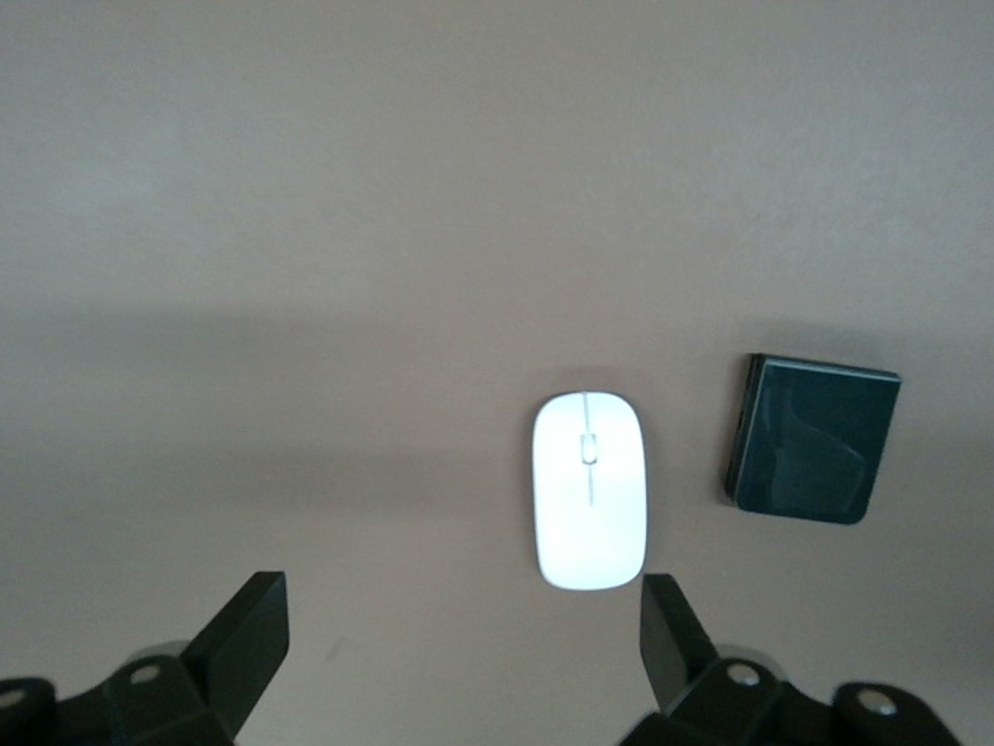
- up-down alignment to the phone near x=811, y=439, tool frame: Up by 0.017 m.
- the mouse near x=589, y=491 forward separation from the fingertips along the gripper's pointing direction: 0.149 m.
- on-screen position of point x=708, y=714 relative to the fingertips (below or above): Below.
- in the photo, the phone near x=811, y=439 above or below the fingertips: Above.
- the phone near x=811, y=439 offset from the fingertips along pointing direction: 0.155 m.
